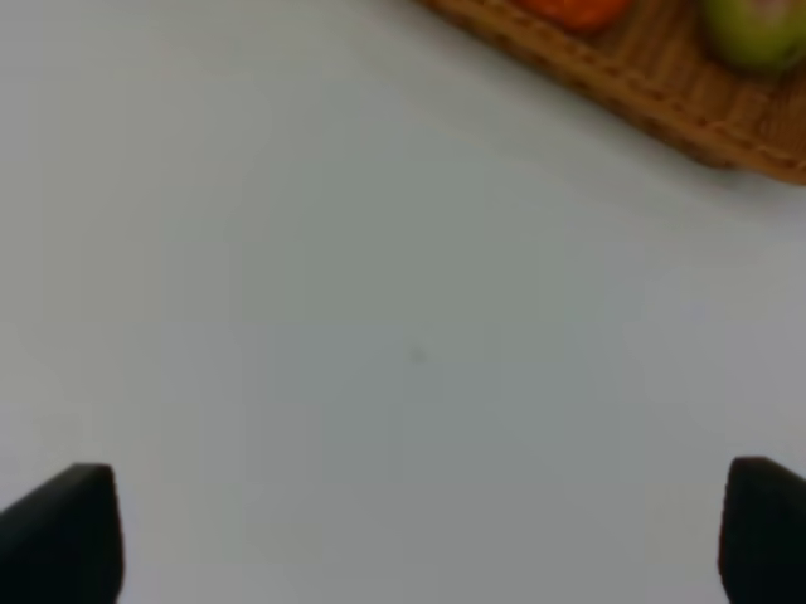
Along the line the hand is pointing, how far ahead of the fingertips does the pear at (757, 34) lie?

Roughly 13.6 in.

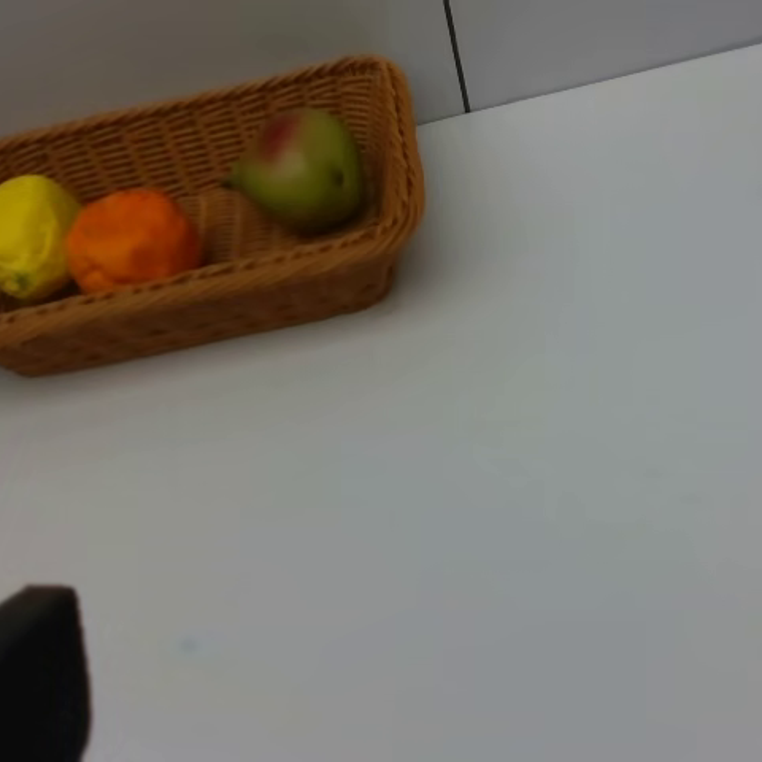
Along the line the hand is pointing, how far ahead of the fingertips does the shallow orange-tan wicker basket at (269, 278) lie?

Roughly 14.9 in.

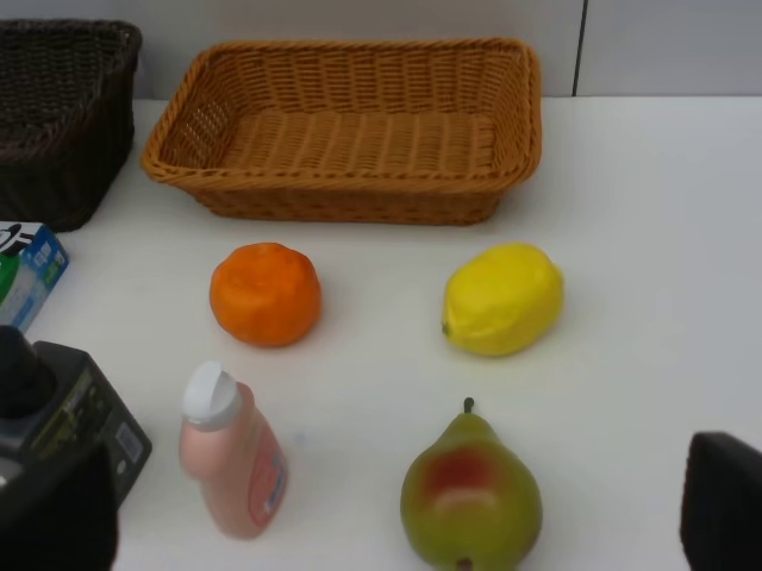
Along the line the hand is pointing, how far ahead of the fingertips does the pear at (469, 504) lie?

Roughly 7.0 in.

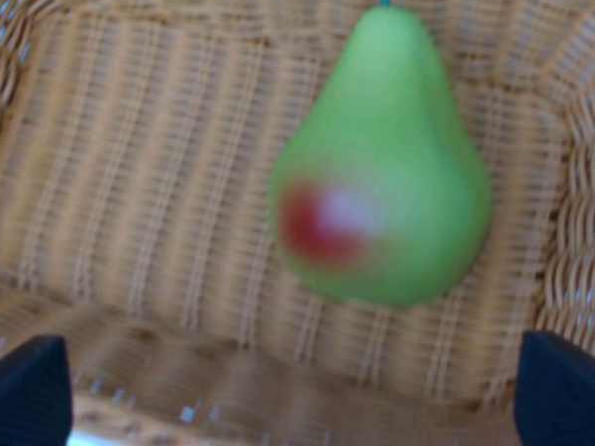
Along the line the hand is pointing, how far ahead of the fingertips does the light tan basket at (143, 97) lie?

Roughly 6.2 in.

